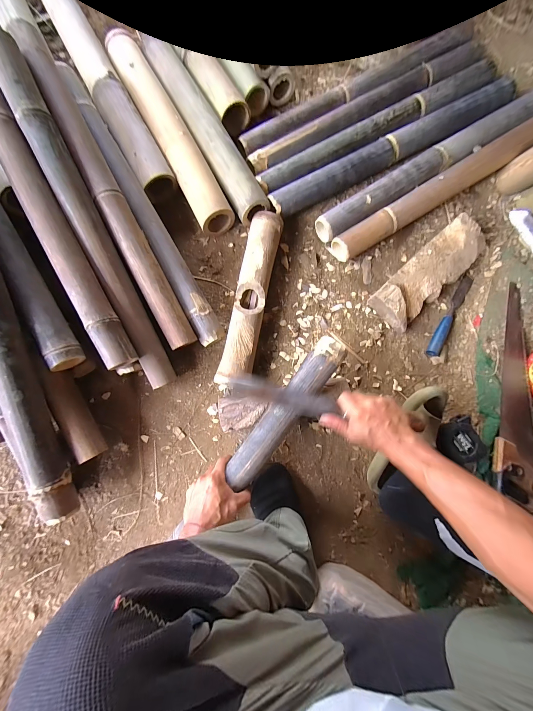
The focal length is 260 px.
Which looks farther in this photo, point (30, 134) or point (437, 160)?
point (437, 160)

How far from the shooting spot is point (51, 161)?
1.551ft

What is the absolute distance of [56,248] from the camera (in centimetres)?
47.4

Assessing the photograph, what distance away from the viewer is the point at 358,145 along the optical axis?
0.631m

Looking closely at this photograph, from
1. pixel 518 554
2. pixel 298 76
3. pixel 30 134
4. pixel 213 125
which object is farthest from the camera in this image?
pixel 298 76

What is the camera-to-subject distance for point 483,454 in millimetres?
550

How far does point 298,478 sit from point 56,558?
0.521m

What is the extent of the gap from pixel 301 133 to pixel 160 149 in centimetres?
33.2

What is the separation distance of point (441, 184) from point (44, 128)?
2.622 feet

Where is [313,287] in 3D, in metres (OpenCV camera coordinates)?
(0.114, -0.165, 0.639)

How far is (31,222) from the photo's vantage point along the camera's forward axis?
0.471 meters

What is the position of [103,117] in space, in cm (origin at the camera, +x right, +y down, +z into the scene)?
(-38.5, -56.2, 62.6)

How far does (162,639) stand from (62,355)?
18.06 inches

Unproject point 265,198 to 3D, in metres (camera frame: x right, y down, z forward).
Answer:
(-0.003, -0.351, 0.592)

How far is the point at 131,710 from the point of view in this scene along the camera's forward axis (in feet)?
0.520

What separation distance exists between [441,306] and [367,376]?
25.2 cm

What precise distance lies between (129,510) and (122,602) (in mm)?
431

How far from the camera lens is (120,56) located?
0.640 m

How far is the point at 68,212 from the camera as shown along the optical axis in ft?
1.597

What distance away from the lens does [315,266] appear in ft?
2.117

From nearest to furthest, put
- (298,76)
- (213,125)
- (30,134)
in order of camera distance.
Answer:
(30,134) < (213,125) < (298,76)

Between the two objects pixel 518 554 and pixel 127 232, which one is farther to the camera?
pixel 127 232

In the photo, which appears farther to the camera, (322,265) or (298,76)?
(298,76)
